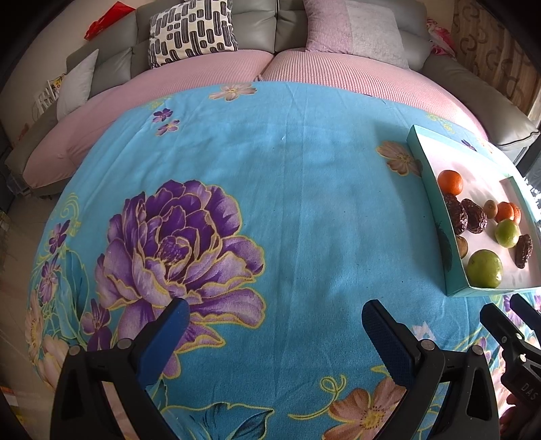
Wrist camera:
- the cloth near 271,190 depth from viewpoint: 19.6 centimetres
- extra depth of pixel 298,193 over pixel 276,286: 4.1 centimetres
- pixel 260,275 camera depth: 15.8 centimetres
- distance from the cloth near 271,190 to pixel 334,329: 13.6 centimetres
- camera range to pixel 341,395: 10.9 centimetres
